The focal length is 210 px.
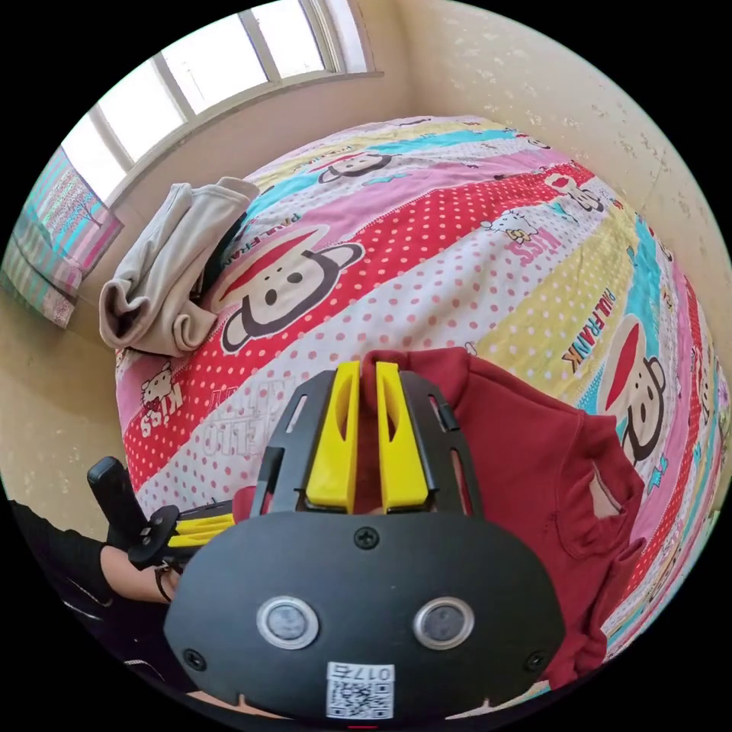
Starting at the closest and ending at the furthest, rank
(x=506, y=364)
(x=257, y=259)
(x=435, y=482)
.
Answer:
(x=435, y=482) → (x=506, y=364) → (x=257, y=259)

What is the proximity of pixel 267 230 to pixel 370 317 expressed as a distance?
266 millimetres

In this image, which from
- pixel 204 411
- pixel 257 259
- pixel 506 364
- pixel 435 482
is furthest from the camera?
pixel 257 259

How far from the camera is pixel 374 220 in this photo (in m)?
0.250

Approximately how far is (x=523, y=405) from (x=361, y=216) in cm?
30.6

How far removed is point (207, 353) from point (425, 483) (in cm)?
28.4

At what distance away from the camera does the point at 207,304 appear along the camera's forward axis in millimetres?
262

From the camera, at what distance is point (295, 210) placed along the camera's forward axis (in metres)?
0.294

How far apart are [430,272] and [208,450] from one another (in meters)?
0.301

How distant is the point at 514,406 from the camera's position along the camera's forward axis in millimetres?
145

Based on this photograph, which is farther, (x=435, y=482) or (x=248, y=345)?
(x=248, y=345)

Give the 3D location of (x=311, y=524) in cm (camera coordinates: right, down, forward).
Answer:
(-1.4, 3.9, 4.6)

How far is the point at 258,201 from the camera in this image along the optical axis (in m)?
0.333

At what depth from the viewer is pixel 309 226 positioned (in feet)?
0.892

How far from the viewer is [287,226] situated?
0.281m

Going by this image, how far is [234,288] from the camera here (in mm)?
259

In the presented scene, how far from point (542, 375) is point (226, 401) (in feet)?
1.037

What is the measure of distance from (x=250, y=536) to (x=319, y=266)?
26.2cm

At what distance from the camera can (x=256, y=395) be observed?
0.643 feet

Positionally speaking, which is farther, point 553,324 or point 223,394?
point 223,394

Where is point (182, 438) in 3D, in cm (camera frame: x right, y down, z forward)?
(-22.0, 7.8, 19.3)

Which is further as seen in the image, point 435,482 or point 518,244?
point 518,244

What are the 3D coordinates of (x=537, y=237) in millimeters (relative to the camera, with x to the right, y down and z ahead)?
(233, -185, 198)
